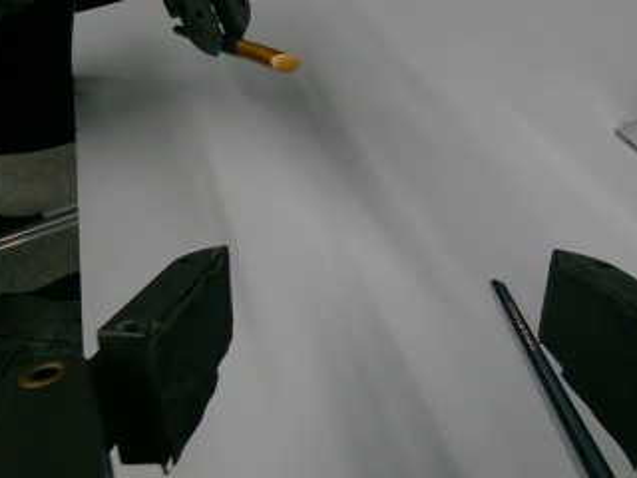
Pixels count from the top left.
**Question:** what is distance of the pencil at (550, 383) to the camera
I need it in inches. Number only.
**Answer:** 6.7

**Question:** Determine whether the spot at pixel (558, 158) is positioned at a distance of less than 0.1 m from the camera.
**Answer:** no

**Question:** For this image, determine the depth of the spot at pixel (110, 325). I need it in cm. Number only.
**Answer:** 6.6

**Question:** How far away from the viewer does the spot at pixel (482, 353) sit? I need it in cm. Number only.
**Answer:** 18.4

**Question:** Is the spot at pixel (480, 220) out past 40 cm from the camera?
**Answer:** no

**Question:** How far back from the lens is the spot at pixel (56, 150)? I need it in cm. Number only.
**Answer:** 131.1

